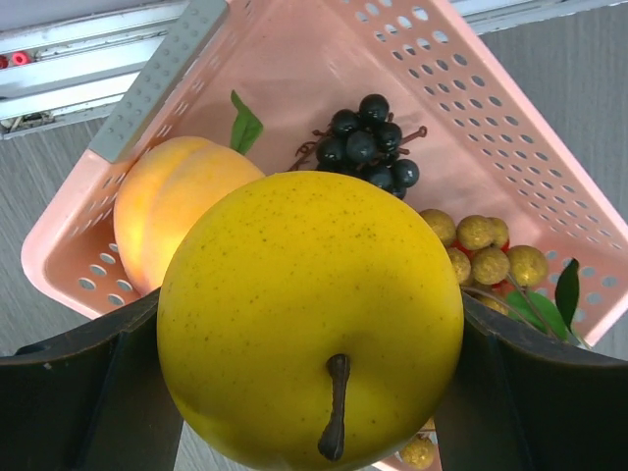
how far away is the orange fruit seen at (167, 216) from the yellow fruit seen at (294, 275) 0.110 meters
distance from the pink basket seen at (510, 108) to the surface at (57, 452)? 0.217 meters
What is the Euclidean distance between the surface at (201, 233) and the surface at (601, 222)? 0.239 meters
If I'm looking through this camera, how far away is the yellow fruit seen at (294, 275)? 0.082 meters
